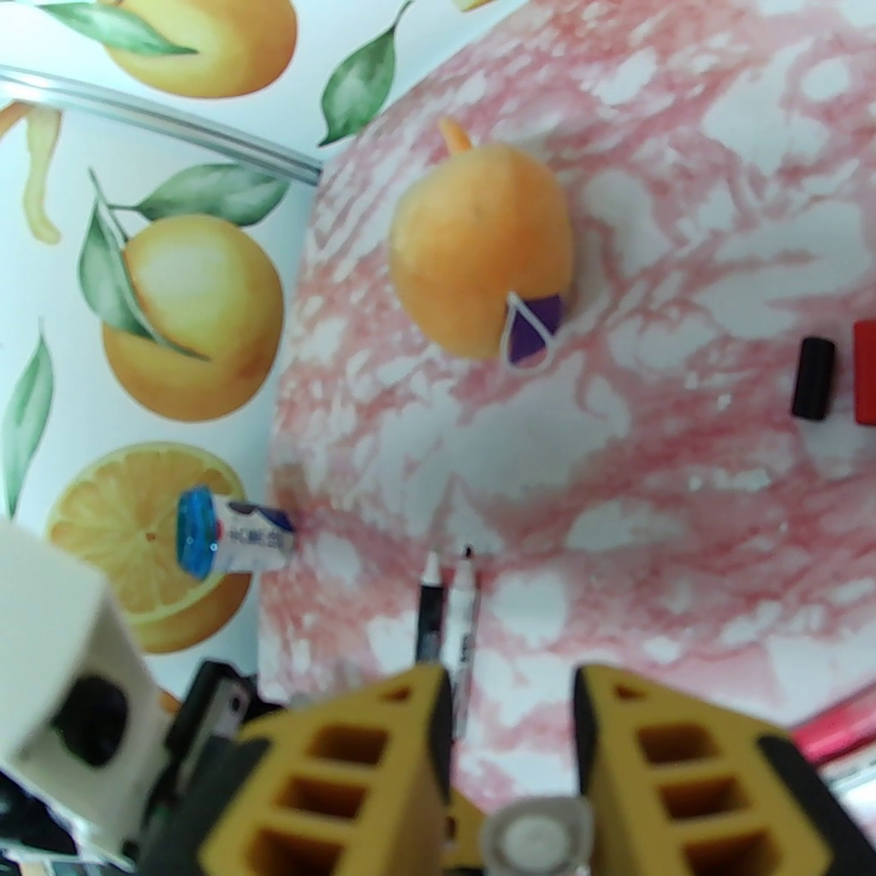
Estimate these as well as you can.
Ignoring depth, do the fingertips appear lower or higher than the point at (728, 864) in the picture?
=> Higher
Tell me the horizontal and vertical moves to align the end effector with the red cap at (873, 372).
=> 12.6 centimeters right, 1.8 centimeters up
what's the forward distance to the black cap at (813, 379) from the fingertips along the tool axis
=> 11.9 centimeters
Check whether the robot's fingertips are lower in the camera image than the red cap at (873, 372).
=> Yes
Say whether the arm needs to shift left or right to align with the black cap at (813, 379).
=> Right
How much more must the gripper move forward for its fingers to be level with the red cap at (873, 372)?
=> 10.2 centimeters
